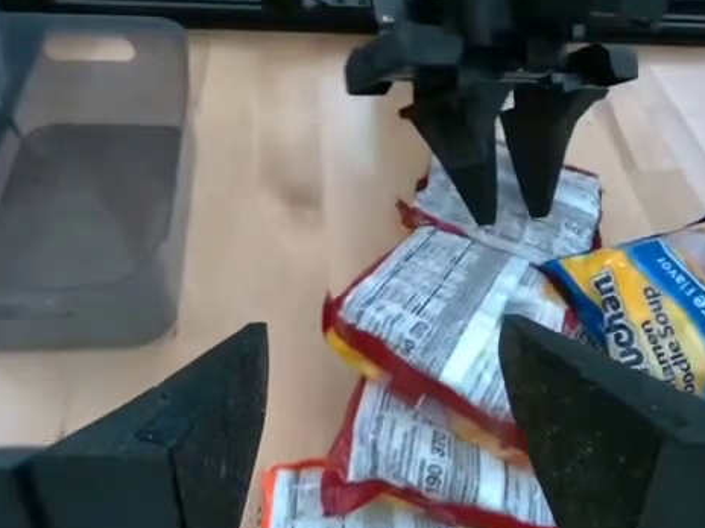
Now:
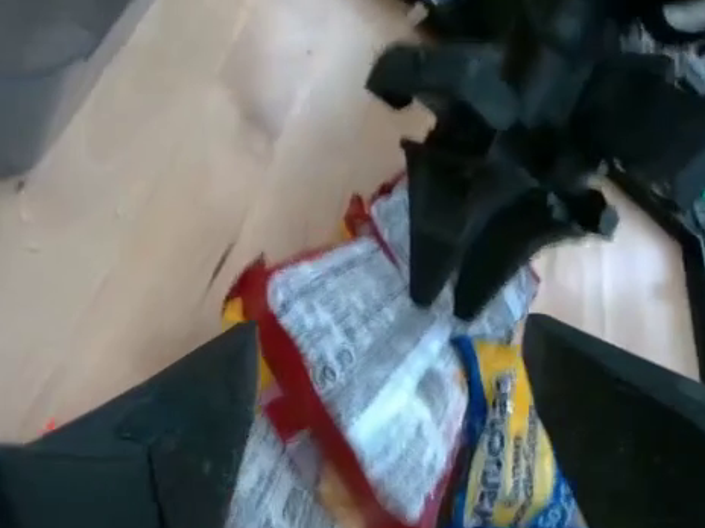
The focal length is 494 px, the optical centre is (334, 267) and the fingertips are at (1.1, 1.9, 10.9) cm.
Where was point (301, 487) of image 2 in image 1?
[441, 431]
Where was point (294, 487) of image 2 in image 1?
[434, 432]
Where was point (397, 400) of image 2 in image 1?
[479, 339]
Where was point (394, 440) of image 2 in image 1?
[483, 371]
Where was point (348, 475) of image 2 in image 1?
[463, 410]
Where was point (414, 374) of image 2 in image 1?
[493, 311]
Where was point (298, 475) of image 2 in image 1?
[434, 424]
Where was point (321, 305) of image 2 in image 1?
[388, 300]
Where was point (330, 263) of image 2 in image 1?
[389, 265]
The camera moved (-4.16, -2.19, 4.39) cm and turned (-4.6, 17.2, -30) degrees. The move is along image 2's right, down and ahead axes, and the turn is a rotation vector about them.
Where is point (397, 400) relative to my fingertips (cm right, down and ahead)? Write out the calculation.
In image 1: (479, 339)
Lens distortion: small
Corrected for the turn = (479, 339) rotated by (4.6, -17.2, 30) degrees = (290, 322)
Parallax in x = 290 − 397 = -107 px
Pixels from centre = 290 − 334 = -44 px
Depth = (focal length × move right − pixels from centre × move ahead) ÷ parallax = (494 × (-4.16) − (-44) × 4.39) ÷ (-107) = (-2055.04 − (-193.16)) ÷ (-107) = -1861.88 ÷ (-107) = 17.4 cm
Right of the camera = (x − centre x) × depth ÷ focal length = (397 − 334) × 17.4 ÷ 494 = 2.2 cm
Down from the camera = (y − centre y) × depth ÷ focal length = (400 − 267) × 17.4 ÷ 494 = 4.7 cm
Offset = (right, down, depth) − fingertips = (2.2, 4.7, 17.4) − (1.1, 1.9, 10.9) = (1.1, 2.8, 6.5) cm
Between the fingers? no
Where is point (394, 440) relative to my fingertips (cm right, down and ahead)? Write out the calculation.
In image 1: (483, 371)
Lens distortion: small
Corrected for the turn = (483, 371) rotated by (4.6, -17.2, 30) degrees = (278, 350)
Parallax in x = 278 − 394 = -116 px
Pixels from centre = 278 − 334 = -56 px
Depth = (focal length × move right − pixels from centre × move ahead) ÷ parallax = (494 × (-4.16) − (-56) × 4.39) ÷ (-116) = (-2055.04 − (-245.84)) ÷ (-116) = -1809.2 ÷ (-116) = 15.6 cm
Right of the camera = (x − centre x) × depth ÷ focal length = (394 − 334) × 15.6 ÷ 494 = 1.9 cm
Down from the camera = (y − centre y) × depth ÷ focal length = (440 − 267) × 15.6 ÷ 494 = 5.5 cm
Offset = (right, down, depth) − fingertips = (1.9, 5.5, 15.6) − (1.1, 1.9, 10.9) = (0.8, 3.6, 4.7) cm
Between the fingers? no
